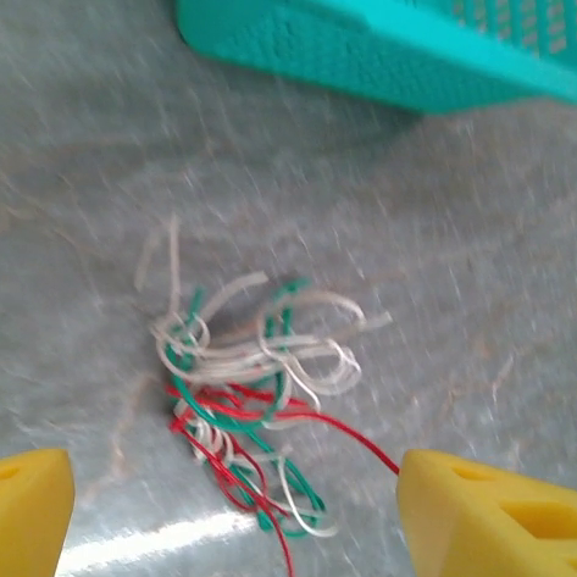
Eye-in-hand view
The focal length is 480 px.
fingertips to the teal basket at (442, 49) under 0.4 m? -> Yes
